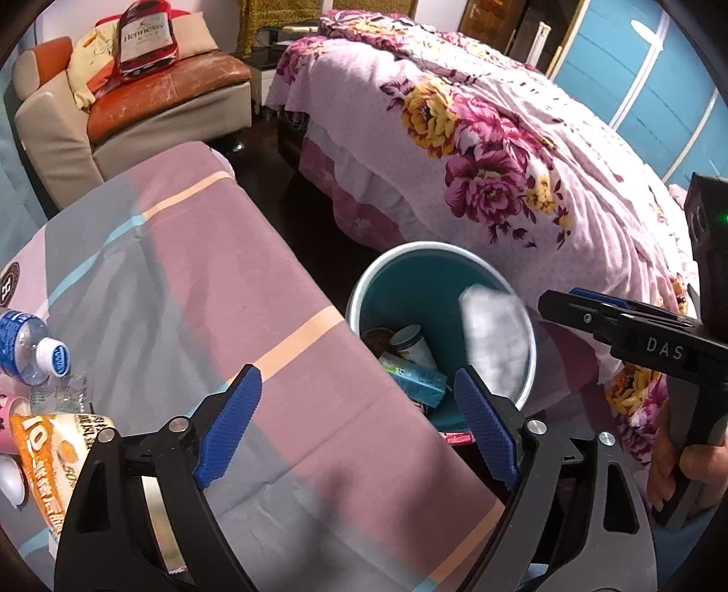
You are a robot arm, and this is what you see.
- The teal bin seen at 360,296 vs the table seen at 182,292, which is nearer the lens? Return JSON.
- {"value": "table"}
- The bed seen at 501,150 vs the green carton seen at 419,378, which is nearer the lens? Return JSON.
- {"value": "bed"}
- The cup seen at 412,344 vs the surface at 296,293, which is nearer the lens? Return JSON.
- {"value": "surface at 296,293"}
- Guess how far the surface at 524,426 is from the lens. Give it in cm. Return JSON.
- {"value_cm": 6.8}
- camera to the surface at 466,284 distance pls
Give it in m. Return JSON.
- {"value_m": 0.363}
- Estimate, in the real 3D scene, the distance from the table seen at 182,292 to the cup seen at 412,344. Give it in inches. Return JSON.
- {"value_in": 14.0}
